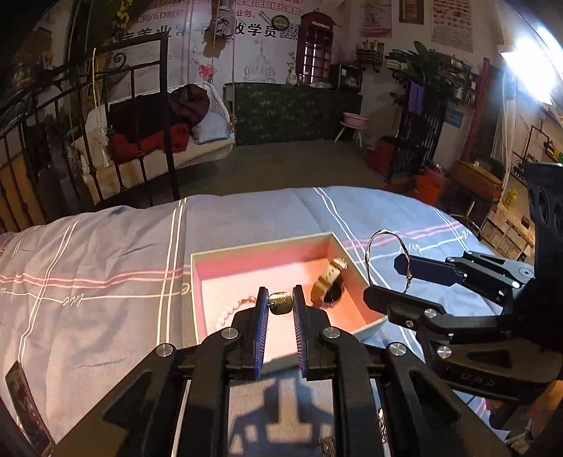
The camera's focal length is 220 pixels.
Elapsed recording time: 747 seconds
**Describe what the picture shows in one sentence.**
Black gripper jaws hold a small shiny metallic object over an open tray with a pinkish interior on a grey striped cloth, with a cluttered room behind.

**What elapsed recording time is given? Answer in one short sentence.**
The elapsed recording time is 747 seconds.

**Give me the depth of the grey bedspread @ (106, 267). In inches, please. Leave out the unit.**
11.3

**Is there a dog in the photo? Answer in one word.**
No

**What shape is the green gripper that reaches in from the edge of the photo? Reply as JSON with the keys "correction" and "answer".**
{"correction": "The gripper is black, not green.", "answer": "It has two long, straight jaws."}

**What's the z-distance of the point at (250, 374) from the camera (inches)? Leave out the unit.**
2.6

